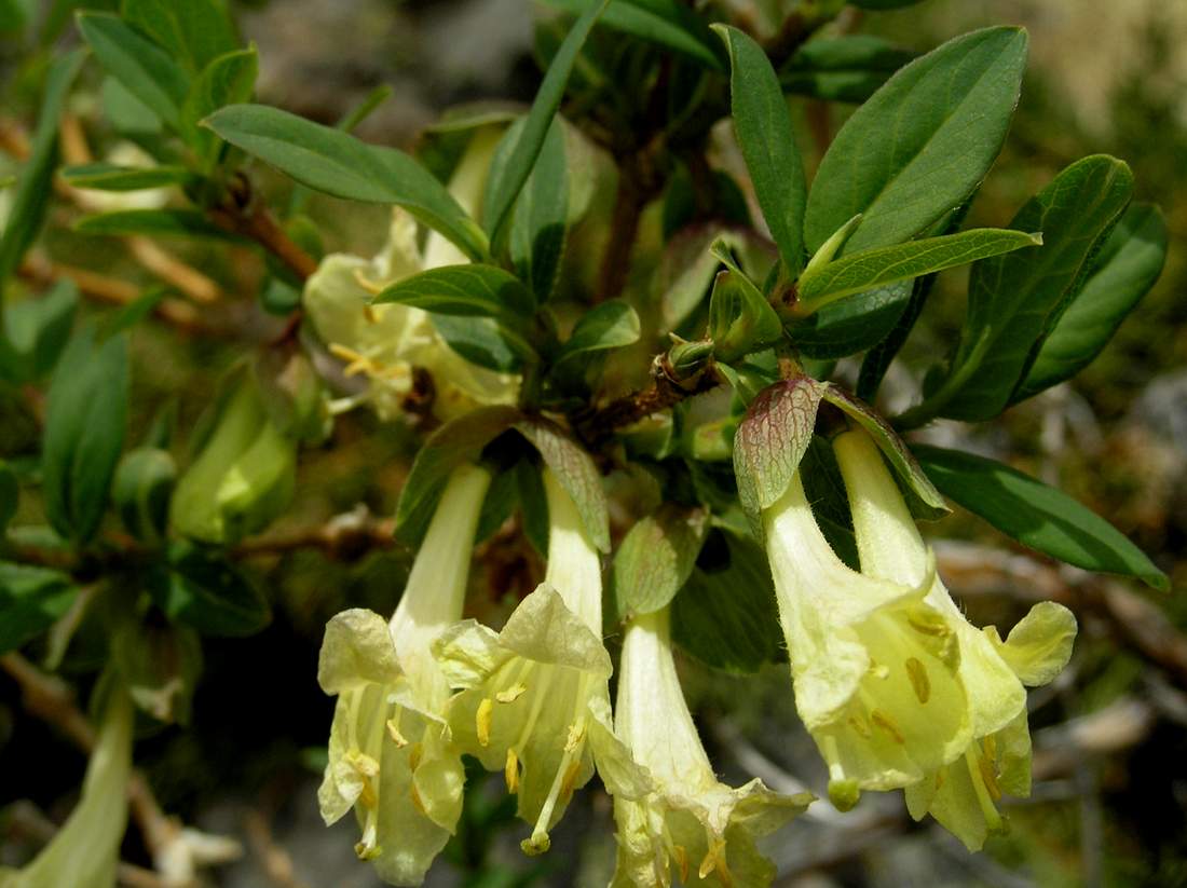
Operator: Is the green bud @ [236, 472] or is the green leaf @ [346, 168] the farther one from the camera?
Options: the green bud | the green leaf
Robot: the green bud
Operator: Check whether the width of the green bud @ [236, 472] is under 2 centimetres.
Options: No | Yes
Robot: Yes
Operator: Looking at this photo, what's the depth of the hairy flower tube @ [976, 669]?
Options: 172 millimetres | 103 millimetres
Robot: 103 millimetres
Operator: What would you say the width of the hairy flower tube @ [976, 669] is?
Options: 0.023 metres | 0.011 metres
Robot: 0.011 metres
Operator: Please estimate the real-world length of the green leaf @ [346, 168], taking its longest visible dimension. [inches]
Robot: 0.8 inches.
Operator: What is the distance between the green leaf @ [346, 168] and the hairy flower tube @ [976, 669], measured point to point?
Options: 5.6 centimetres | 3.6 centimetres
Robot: 5.6 centimetres
